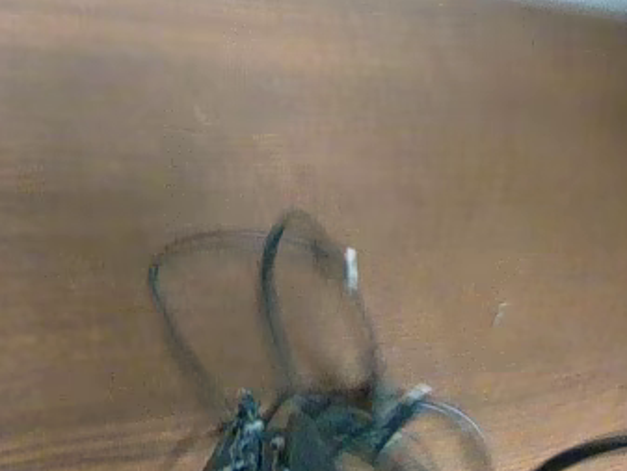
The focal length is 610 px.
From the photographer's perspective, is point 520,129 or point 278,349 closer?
point 278,349

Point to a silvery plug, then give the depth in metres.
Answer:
[350,265], 0.365 metres

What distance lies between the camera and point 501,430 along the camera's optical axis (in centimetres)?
34.2

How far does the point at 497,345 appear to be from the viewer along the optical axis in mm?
375

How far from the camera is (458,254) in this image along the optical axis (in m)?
0.40

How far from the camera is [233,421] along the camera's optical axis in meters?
0.28

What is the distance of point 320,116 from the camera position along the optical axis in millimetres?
429

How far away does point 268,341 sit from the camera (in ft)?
1.04

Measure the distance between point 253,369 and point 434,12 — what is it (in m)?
0.41

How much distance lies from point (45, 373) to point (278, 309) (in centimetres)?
12.1

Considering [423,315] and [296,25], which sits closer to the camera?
[423,315]

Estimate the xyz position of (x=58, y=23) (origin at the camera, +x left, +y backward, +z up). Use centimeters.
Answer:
(16.7, -38.6, 13.9)

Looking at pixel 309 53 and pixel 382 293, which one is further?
pixel 309 53

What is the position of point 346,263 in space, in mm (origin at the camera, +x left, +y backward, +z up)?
(-20, -365, -17)

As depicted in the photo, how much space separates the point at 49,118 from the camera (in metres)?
0.34

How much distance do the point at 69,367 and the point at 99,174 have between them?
0.374 feet

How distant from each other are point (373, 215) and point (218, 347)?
14.3 cm

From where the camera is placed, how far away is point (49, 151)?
0.33 meters

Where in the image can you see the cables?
[328, 399]
